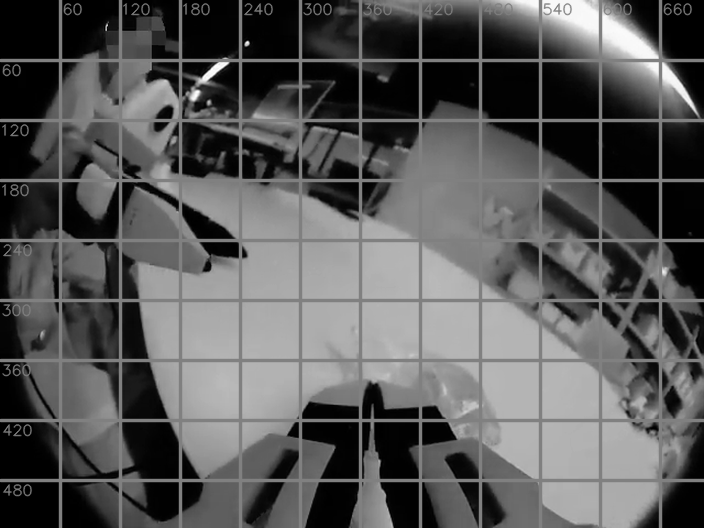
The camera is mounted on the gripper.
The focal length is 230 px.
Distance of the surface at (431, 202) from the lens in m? 2.8 meters
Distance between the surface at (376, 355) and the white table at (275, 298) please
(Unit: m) 0.1 meters
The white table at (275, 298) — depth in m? 0.2 meters
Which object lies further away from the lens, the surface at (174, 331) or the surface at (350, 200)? the surface at (350, 200)
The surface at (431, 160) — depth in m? 2.7 meters
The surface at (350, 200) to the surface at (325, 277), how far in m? 2.5 meters
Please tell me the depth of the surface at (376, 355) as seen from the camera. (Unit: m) 0.2 meters
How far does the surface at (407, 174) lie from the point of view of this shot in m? 2.9 meters
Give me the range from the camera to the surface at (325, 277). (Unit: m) 0.3 meters
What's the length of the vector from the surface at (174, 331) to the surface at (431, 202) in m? 3.0 meters
